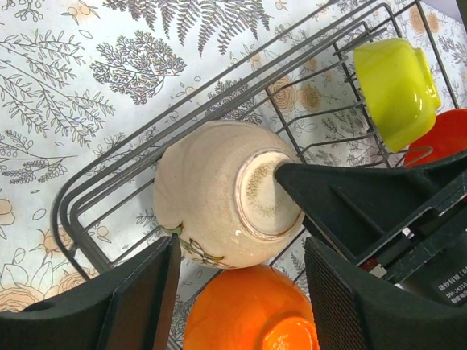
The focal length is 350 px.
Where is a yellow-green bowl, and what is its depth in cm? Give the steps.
Position in the image: (391, 64)
Endpoints: (381, 40), (415, 139)
Apparent size = sqrt((415 - 381)^2 + (139 - 40)^2) = 105 px
True size ≈ 9.7 cm
Depth = focal length * true size / apparent size = 350 * 9.7 / 105 = 32.3 cm
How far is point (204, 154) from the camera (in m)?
0.23
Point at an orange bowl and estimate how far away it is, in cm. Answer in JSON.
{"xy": [251, 343], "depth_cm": 23.3}
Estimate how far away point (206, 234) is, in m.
0.22
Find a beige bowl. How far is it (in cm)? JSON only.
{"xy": [222, 204], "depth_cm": 21.5}
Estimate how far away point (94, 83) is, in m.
0.25
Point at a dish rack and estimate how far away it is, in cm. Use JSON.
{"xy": [106, 191], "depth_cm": 25.5}
